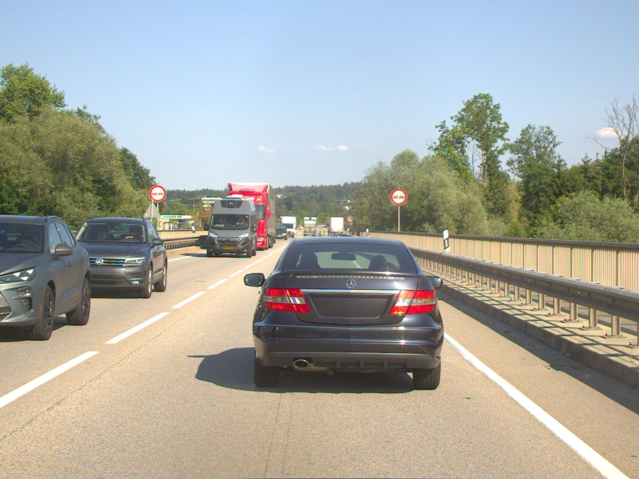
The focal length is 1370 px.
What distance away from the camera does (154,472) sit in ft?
28.0

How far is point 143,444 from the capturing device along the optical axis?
9.57m

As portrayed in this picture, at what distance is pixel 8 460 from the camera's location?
884 centimetres

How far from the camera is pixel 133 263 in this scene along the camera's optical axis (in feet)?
88.6

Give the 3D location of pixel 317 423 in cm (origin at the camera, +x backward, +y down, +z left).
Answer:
(-1081, 145, 2)

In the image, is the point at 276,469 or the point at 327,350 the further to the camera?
the point at 327,350

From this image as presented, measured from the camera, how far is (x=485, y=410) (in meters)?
11.6

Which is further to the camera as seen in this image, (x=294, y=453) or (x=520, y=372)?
(x=520, y=372)

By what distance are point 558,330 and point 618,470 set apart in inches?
391

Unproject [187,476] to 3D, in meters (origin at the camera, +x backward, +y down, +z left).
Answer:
(-8.47, 1.45, 0.82)

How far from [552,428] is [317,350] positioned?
1967 millimetres

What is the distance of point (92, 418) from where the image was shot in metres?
10.9

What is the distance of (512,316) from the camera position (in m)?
21.8

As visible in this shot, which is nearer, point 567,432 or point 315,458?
point 315,458

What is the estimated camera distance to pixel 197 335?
19.4m

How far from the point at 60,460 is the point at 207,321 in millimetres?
13242

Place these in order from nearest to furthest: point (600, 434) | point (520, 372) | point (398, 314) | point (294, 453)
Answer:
point (294, 453)
point (600, 434)
point (398, 314)
point (520, 372)

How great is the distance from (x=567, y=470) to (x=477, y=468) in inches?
23.2

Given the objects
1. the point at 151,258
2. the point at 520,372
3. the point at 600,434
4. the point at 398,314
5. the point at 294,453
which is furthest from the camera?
the point at 151,258

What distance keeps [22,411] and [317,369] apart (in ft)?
7.97

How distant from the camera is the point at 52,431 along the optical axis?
1016cm

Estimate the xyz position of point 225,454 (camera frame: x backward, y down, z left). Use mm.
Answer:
(-9275, 1443, 640)

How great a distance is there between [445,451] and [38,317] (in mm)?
8645
